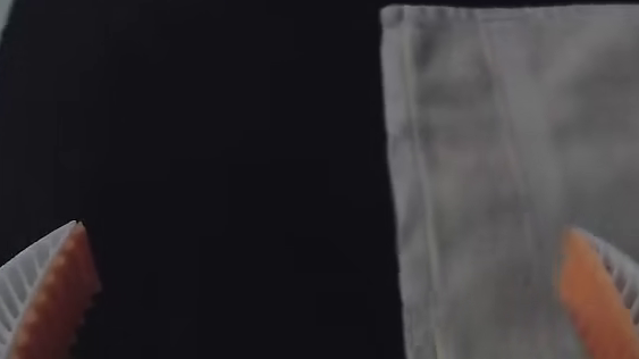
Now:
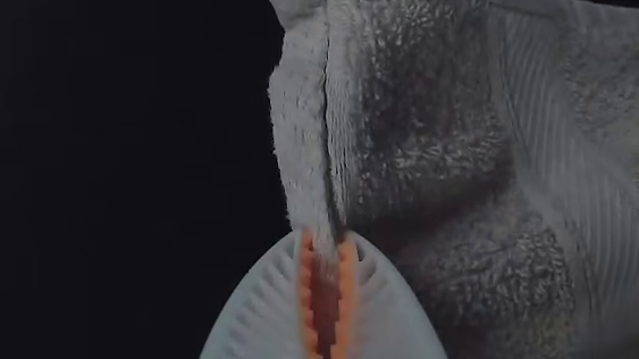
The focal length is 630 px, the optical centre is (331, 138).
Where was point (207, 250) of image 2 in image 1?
[368, 259]
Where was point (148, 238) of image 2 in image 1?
[326, 246]
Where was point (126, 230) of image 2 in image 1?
[310, 238]
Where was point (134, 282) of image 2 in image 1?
[310, 275]
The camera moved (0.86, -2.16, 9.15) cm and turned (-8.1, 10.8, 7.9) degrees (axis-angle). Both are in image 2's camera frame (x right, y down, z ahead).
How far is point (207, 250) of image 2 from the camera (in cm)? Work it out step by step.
In image 1: (368, 259)
Lens distortion: small
With the camera's turn undone = (368, 259) rotated by (8.1, -10.8, -7.9) degrees = (259, 171)
Parallax in y = 171 - 250 = -79 px
Pixels from centre = 171 - 138 = 33 px
Depth = (focal length * move down - pixels from centre * move ahead) / parallax = (630 * (-2.16) - 33 * 9.15) / (-79) = (-1360.8 - 301.95) / (-79) = -1662.75 / (-79) = 21.0 cm
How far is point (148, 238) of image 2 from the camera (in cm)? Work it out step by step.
In image 1: (326, 246)
Lens distortion: too large to triangulate
Estimated depth ~ 20.7 cm
